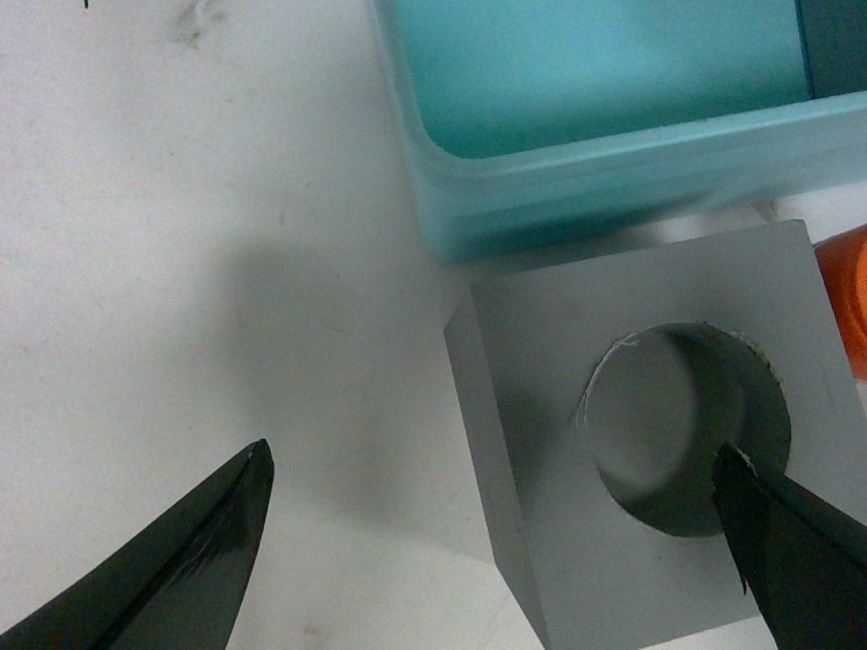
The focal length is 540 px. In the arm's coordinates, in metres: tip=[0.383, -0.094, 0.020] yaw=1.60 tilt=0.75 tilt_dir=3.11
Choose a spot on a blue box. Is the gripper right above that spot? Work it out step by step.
Blue box: at (581, 161)
Where the gripper would land: (435, 449)
Gap right in the image ≈ 0.021 m
Gap up in the image ≈ 0.058 m
Image right, in the arm's axes = (cos(yaw), sin(yaw)) = (cos(1.60), sin(1.60)) = (-0.029, 1.000)
Image up, in the arm's axes = (-sin(yaw), cos(yaw)) = (-1.000, -0.029)
Move = gap right × image right + gap up × image up = 0.021 × (-0.029, 1.000) + 0.058 × (-1.000, -0.029) = (-0.059, 0.019) m
Target = tip + move = (0.383, -0.094) + (-0.059, 0.019) = (0.324, -0.075) m
Distance to move = √((-0.059)² + 0.019²) = 0.062 m
Lined up (within 0.02 m)? 0.062 ≥ 0.02, so no
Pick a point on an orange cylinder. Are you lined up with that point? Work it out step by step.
Orange cylinder: at (843, 290)
Where the gripper would land: (435, 449)
Gap right in the image ≈ 0.097 m
Gap up in the image ≈ 0.041 m
Image right, in the arm's axes = (cos(yaw), sin(yaw)) = (cos(1.60), sin(1.60)) = (-0.029, 1.000)
Image up, in the arm's axes = (-sin(yaw), cos(yaw)) = (-1.000, -0.029)
Move = gap right × image right + gap up × image up = 0.097 × (-0.029, 1.000) + 0.041 × (-1.000, -0.029) = (-0.044, 0.096) m
Target = tip + move = (0.383, -0.094) + (-0.044, 0.096) = (0.339, 0.002) m
Distance to move = √((-0.044)² + 0.096²) = 0.106 m
Lined up (within 0.02 m)? 0.106 ≥ 0.02, so no
